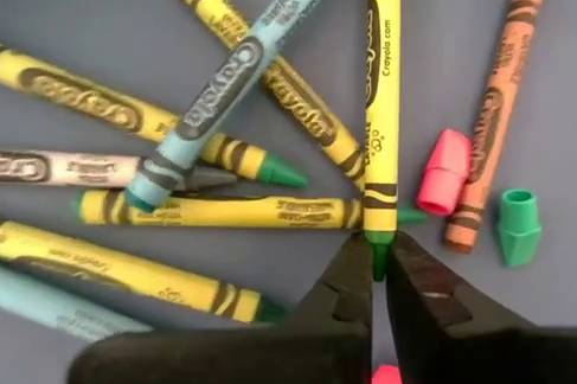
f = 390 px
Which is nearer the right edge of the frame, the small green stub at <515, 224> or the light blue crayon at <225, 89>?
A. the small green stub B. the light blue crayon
A. the small green stub
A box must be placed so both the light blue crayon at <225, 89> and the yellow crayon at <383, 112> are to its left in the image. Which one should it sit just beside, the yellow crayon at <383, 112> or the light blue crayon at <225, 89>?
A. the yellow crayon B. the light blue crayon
A. the yellow crayon
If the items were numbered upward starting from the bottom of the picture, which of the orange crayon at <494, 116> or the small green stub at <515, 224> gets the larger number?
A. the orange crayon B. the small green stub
A. the orange crayon
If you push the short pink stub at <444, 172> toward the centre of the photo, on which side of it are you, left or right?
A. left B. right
B. right
